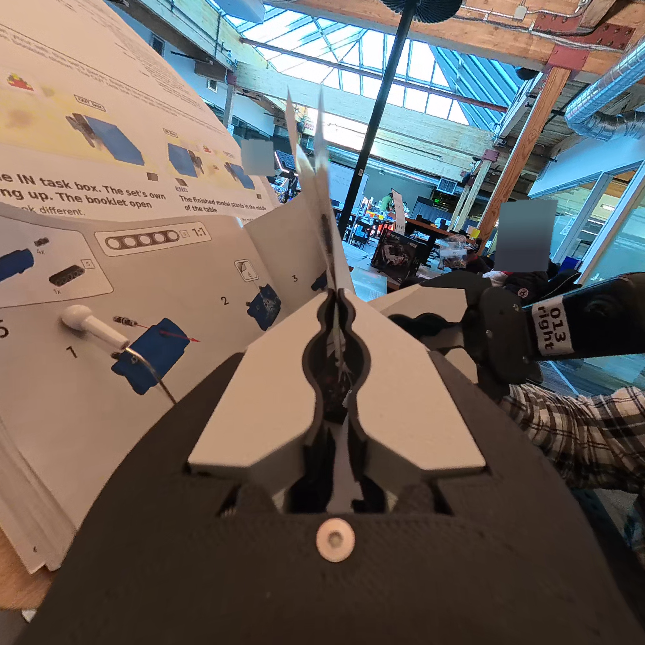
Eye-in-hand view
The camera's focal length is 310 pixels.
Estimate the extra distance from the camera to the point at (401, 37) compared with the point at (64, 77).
118.1 cm
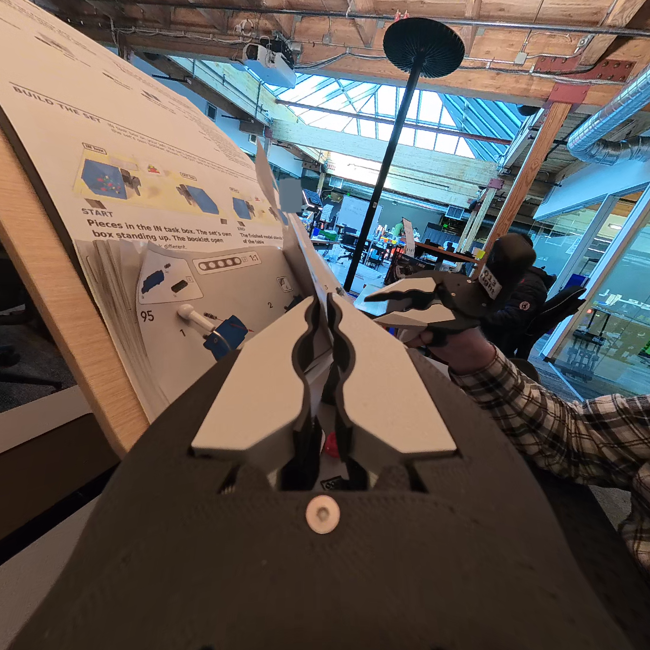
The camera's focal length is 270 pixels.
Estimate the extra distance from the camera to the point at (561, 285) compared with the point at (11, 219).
428.3 cm
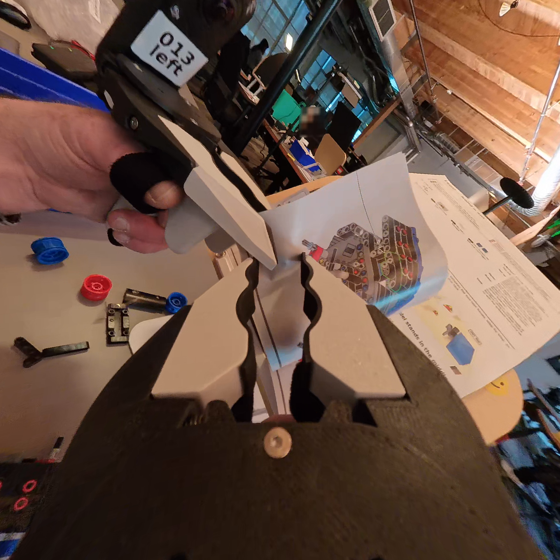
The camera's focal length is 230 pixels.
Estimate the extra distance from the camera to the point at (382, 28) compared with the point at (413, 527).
419.2 cm
